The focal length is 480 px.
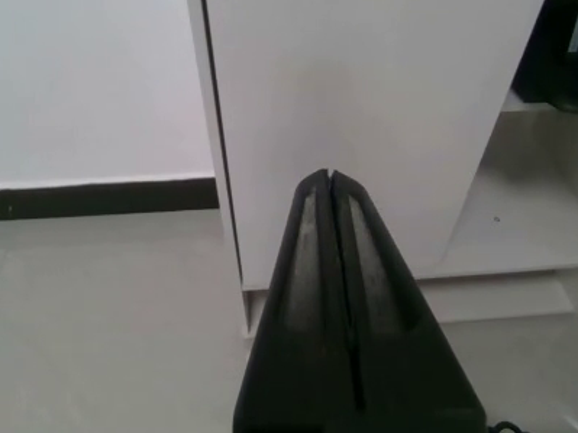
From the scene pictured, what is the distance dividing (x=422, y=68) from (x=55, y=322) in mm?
555

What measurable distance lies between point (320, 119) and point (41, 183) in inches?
19.69

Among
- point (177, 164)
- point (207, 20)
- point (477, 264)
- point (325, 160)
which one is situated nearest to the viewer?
point (207, 20)

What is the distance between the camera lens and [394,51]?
315mm

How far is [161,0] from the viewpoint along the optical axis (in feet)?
1.668

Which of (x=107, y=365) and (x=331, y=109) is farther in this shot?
(x=107, y=365)

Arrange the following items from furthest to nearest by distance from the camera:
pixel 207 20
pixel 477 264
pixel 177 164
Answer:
pixel 177 164
pixel 477 264
pixel 207 20

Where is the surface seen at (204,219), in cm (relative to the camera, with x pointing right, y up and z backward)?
(-12.8, -0.4, -71.3)

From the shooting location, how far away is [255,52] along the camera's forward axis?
12.02 inches

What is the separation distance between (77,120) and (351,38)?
439 millimetres

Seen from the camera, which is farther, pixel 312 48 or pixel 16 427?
pixel 16 427

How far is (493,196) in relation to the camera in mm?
593

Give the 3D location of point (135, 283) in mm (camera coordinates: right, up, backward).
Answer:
(-214, -92, -657)

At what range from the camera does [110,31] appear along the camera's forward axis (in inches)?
20.80

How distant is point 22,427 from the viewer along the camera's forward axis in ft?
1.783

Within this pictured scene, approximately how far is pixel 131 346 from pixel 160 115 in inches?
11.84

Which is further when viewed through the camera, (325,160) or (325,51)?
(325,160)

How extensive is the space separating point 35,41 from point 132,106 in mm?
127

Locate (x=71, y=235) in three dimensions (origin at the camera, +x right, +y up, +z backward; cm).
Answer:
(-32.5, -2.8, -70.1)

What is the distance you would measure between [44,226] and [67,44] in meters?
0.297

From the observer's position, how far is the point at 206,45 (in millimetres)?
296

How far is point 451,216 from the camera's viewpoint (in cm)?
45.1

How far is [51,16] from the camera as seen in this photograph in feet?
1.682
